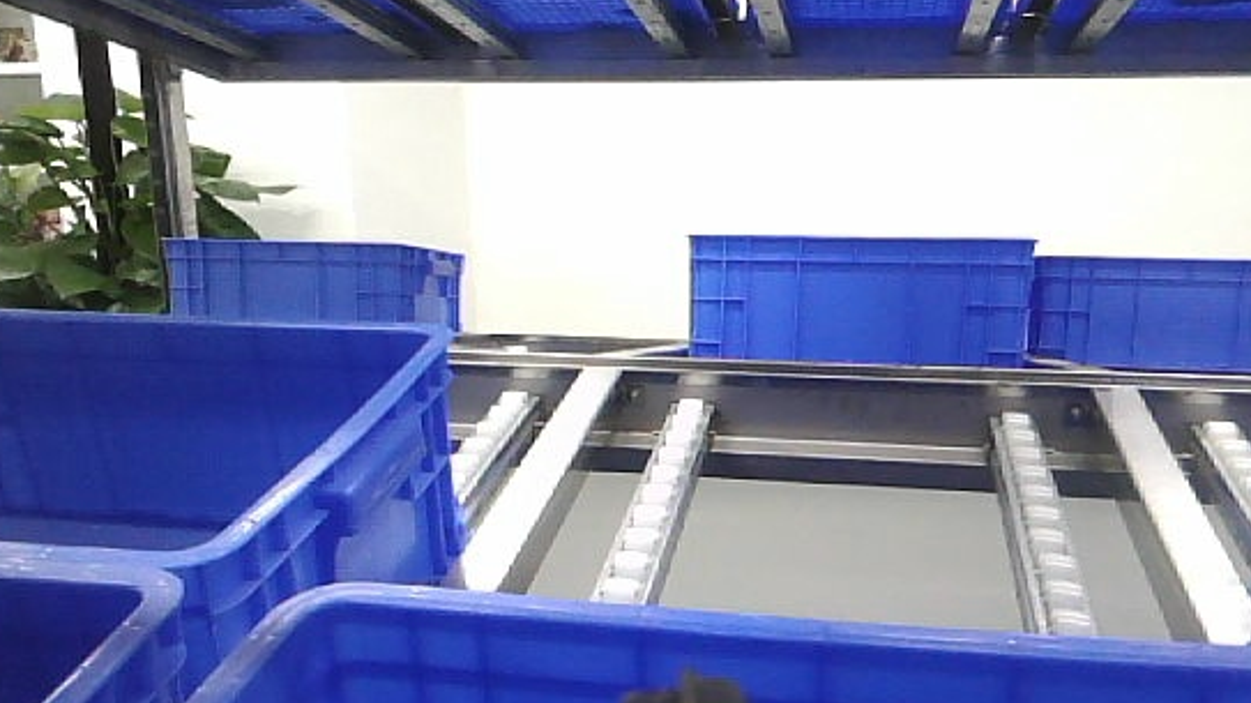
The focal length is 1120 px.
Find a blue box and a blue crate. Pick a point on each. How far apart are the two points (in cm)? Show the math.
Blue box: at (54, 660), depth ~ 47.3 cm
Blue crate: at (929, 303), depth ~ 130.8 cm
Offset across the image ~ 61.5 cm
Depth offset = 130.8 - 47.3 = 83.5 cm
Distance = sqrt(offset across the image**2 + depth offset**2) = sqrt(61.5**2 + 83.5**2) = 103.7 cm
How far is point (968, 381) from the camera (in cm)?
99.6
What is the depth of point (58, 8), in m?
1.459
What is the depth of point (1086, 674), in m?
0.396
